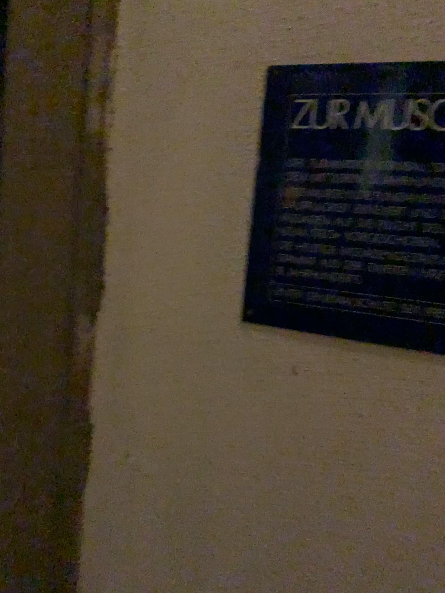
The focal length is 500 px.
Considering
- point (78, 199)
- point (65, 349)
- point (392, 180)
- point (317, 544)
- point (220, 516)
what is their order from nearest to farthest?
point (392, 180)
point (317, 544)
point (220, 516)
point (78, 199)
point (65, 349)

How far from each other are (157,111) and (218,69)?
9 centimetres

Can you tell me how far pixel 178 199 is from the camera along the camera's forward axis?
1.92ft

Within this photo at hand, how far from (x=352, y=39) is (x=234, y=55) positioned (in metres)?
0.13

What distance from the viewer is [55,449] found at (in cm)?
69

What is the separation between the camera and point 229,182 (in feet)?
1.83

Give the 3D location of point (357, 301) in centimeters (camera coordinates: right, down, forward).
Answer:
(14, 1, 52)

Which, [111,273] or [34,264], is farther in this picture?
[34,264]

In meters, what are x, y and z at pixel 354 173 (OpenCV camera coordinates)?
(0.14, -0.12, 0.51)

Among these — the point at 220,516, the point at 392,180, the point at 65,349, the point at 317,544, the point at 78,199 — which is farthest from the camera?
the point at 65,349

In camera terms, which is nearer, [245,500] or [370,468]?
[370,468]

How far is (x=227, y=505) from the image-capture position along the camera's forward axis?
592 millimetres

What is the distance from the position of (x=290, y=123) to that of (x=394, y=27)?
132 millimetres

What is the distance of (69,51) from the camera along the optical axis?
65 cm

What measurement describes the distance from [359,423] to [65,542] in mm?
444

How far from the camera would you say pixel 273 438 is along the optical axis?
564 mm

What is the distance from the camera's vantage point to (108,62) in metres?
0.61

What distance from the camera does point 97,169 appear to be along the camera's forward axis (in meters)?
0.62

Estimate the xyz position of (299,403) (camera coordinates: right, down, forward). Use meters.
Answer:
(0.09, 0.13, 0.55)

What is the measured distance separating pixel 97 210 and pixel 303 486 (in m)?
0.41

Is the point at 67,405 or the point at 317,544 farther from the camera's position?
the point at 67,405

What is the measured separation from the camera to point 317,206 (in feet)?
1.72

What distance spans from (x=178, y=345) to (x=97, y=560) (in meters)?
0.33
